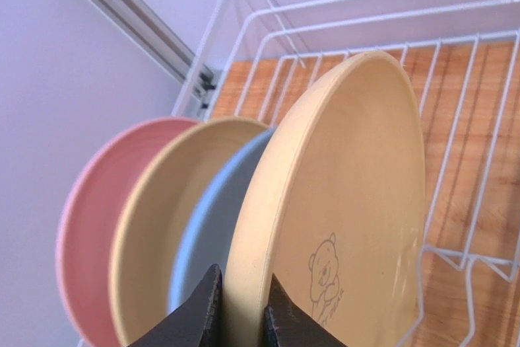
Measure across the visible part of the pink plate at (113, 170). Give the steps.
True size ≈ 15.2 cm
Edge pixels: (76, 327), (145, 122)
Size in pixels = √((145 − 76)² + (327 − 122)²) = 216 px
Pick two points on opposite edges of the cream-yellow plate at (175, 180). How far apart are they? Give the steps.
True size ≈ 14.1 cm
Edge pixels: (113, 318), (221, 119)
Size in pixels = √((221 − 113)² + (318 − 119)²) = 226 px
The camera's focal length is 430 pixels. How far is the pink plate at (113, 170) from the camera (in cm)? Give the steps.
Distance from the camera = focal length × true size ÷ size in pixels = 430 × 15.2 ÷ 216 = 30.3 cm
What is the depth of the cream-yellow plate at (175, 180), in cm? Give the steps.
Distance from the camera = focal length × true size ÷ size in pixels = 430 × 14.1 ÷ 226 = 26.8 cm
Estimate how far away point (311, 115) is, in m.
0.12
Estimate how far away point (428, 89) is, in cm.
38.8
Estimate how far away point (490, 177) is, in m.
0.33
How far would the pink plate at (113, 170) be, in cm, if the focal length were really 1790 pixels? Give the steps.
Distance from the camera = focal length × true size ÷ size in pixels = 1790 × 15.2 ÷ 216 = 126.0 cm
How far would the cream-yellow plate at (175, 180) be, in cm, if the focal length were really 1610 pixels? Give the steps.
Distance from the camera = focal length × true size ÷ size in pixels = 1610 × 14.1 ÷ 226 = 100.4 cm
